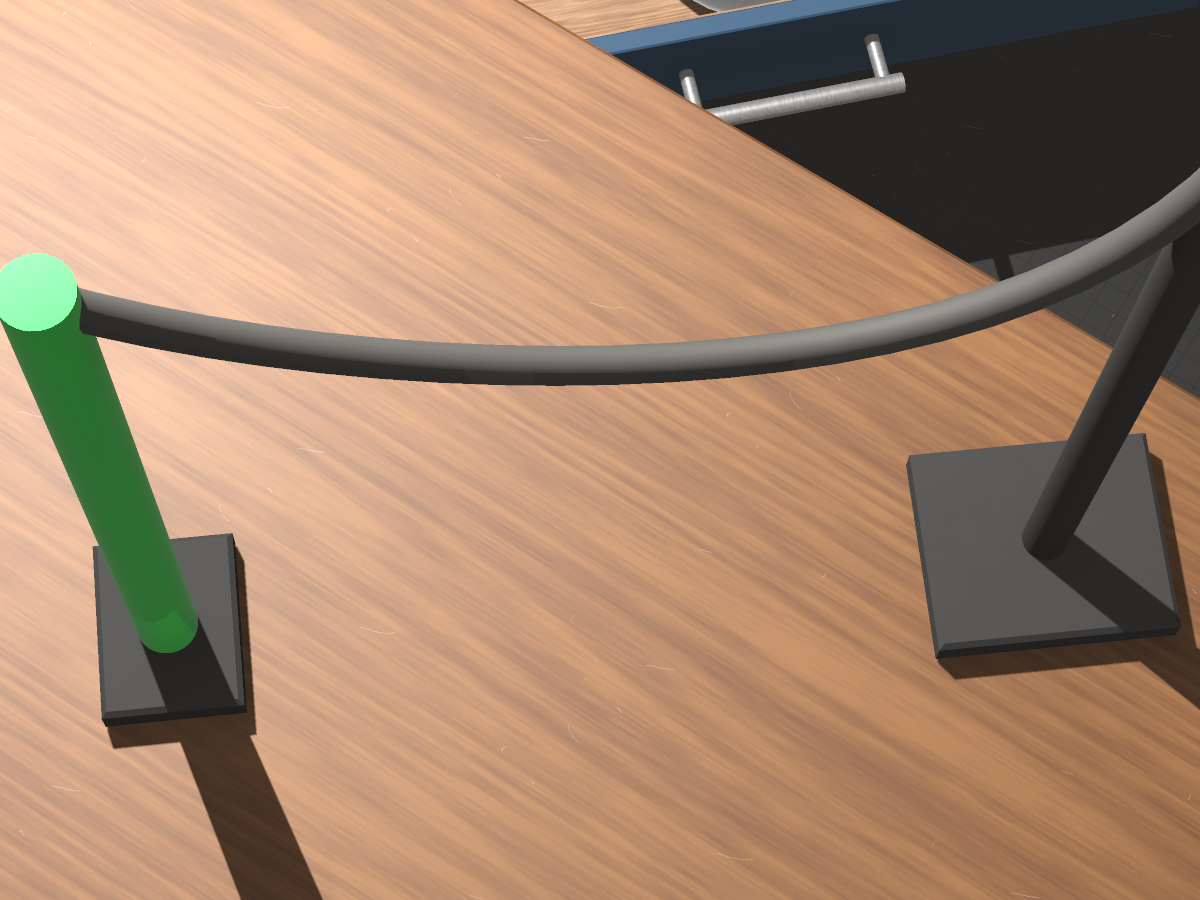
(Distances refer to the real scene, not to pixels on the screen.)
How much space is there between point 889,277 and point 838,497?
0.094 metres

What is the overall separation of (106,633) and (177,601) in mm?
58

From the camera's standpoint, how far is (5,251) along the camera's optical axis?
3.791 ft

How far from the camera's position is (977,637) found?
1.095 meters

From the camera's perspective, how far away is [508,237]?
3.814 feet

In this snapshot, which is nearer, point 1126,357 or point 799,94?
point 1126,357

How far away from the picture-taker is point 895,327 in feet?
2.914

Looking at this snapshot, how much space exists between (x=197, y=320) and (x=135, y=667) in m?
0.283

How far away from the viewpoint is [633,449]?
1133 mm

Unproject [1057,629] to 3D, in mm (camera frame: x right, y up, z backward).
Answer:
(170, -67, -1097)

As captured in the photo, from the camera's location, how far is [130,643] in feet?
3.565

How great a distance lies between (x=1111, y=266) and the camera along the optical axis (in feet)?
2.789

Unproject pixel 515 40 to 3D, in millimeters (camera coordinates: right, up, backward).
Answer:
(-34, 165, -1192)

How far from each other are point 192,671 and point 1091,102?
974 millimetres

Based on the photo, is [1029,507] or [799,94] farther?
[799,94]

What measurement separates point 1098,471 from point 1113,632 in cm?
10.6

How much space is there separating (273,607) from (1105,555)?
0.312 m

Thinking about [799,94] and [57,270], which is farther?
[799,94]

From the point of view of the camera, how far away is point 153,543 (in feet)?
3.212

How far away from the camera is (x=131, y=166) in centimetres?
116.9

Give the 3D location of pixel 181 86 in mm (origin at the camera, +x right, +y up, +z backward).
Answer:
(-167, 145, -1182)

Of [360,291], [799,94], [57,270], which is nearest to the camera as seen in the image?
[57,270]

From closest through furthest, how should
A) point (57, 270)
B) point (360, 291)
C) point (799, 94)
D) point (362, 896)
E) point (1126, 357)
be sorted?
point (57, 270)
point (1126, 357)
point (362, 896)
point (360, 291)
point (799, 94)
